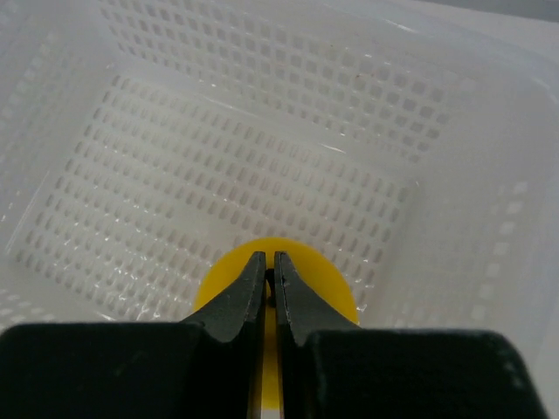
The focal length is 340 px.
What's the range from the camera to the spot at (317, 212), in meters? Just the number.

0.247

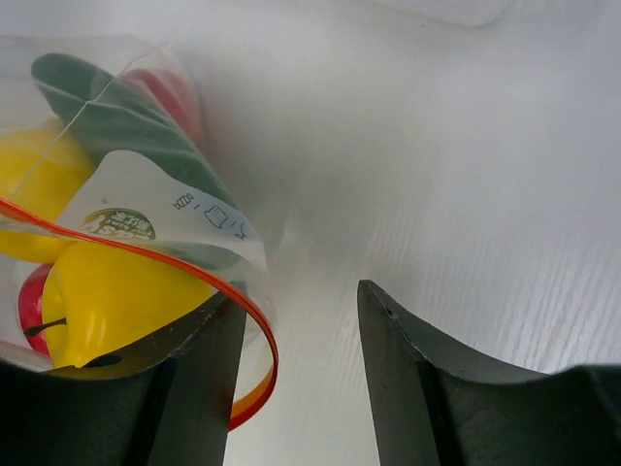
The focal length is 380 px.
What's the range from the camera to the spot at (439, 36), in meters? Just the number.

0.238

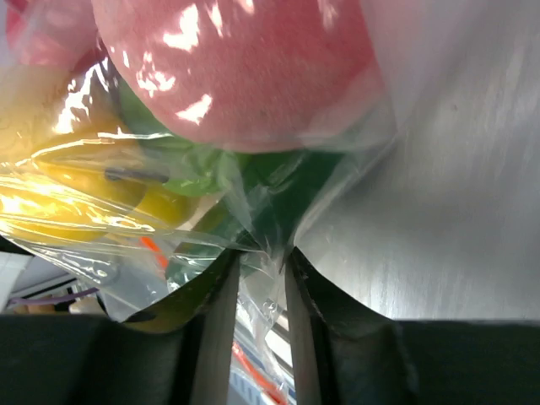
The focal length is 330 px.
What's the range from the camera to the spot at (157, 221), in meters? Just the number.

0.138

